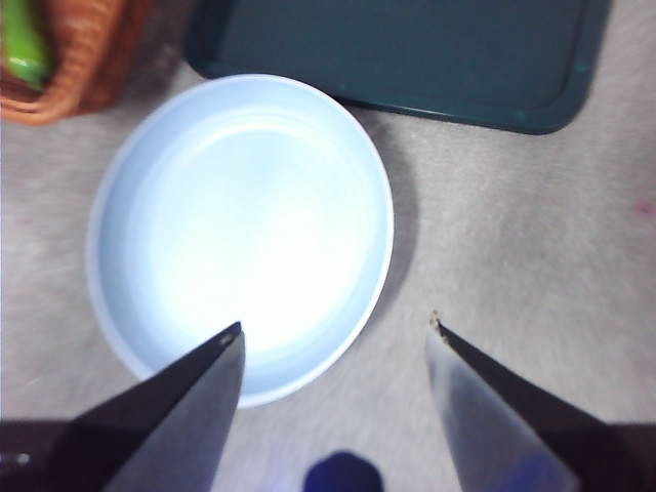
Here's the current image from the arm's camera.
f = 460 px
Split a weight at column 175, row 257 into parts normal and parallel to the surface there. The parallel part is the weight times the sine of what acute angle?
1 deg

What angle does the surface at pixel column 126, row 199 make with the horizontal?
87 deg

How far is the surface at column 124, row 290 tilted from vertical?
6 deg

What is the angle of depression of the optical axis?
71 deg

